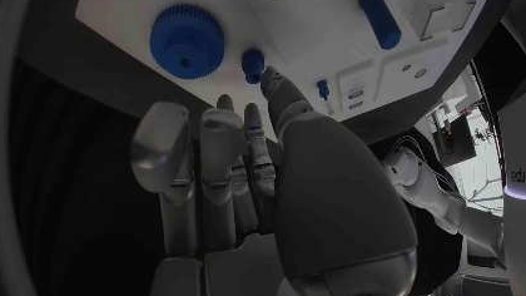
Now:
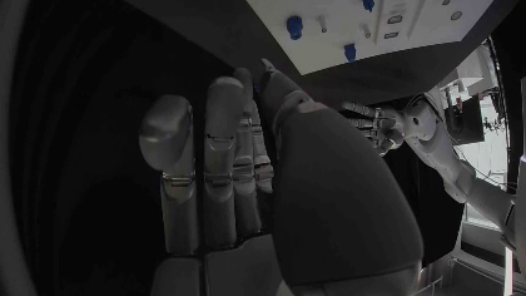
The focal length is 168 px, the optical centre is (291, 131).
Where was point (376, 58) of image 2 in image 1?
[347, 120]
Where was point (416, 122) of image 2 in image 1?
[395, 171]
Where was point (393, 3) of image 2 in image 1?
[350, 84]
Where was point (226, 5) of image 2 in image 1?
[195, 111]
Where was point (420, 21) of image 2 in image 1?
[383, 87]
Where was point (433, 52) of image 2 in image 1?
[406, 101]
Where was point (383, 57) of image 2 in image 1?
[355, 118]
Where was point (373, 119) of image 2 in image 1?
hidden
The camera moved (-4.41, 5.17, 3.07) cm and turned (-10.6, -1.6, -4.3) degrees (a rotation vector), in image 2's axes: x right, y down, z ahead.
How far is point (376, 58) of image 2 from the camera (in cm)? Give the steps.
In image 1: (347, 120)
Lens distortion: too large to triangulate
Depth by eye ≈ 33.0 cm
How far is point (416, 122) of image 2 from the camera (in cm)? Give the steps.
In image 1: (395, 171)
Lens distortion: too large to triangulate
Depth by eye ≈ 37.5 cm
